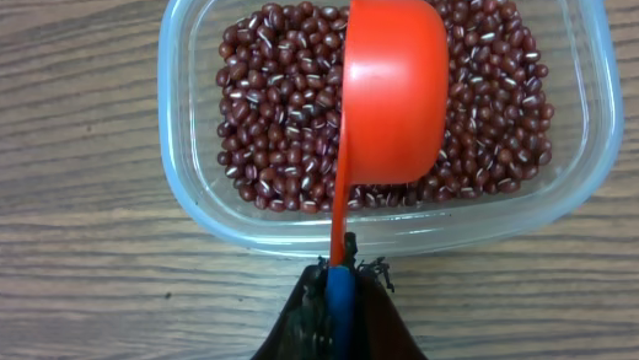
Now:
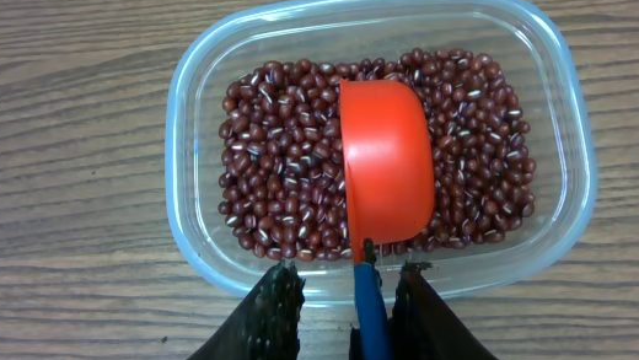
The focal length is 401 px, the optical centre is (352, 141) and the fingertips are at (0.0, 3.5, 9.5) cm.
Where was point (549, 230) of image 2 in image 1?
[567, 178]
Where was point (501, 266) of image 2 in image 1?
[514, 214]
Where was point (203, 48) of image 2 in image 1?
out of view
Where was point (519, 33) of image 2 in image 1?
out of view
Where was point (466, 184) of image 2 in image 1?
[478, 133]
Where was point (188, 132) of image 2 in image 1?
[183, 85]
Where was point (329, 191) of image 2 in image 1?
[334, 141]
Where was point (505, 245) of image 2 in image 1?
[519, 193]
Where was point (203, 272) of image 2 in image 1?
[201, 221]
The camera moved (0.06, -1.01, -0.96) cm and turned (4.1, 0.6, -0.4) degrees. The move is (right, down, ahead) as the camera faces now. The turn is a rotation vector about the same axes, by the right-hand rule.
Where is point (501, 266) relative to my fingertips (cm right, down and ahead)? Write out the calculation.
In image 1: (514, 214)
Lens distortion: small
Without the rotation = (514, 214) rotated by (-4.1, -0.6, 0.4) degrees = (511, 245)
Parallax in y = 245 − 266 = -21 px
Pixels from centre = 245 − 141 = 104 px
Depth = (focal length × move down − pixels from centre × move ahead) / parallax = (401 × (-1.01) − 104 × (-0.96)) / (-21) = (-405.01 − (-99.84)) / (-21) = -305.17 / (-21) = 14.5 cm
Right of the camera = (x − centre x) × depth / focal length = (501 − 352) × 14.5 / 401 = 5.4 cm
Down from the camera = (y − centre y) × depth / focal length = (266 − 141) × 14.5 / 401 = 4.5 cm
From the fingertips = (right, down, depth) − fingertips = (5.4, 4.5, 14.5) − (0.0, 3.5, 9.5) = (5.4, 1.0, 5.0) cm
Between the fingers? no
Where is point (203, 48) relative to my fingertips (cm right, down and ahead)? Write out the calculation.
In image 1: out of view, so can't triangulate
Depth by eye ≈ 15.7 cm
Right of the camera = (x − centre x) × depth / focal length = (203 − 352) × 15.7 / 401 = -5.8 cm
Down from the camera = (y − centre y) × depth / focal length = (48 − 141) × 15.7 / 401 = -3.6 cm
From the fingertips = (right, down, depth) − fingertips = (-5.8, -3.6, 15.7) − (0.0, 3.5, 9.5) = (-5.8, -7.1, 6.2) cm
Between the fingers? no
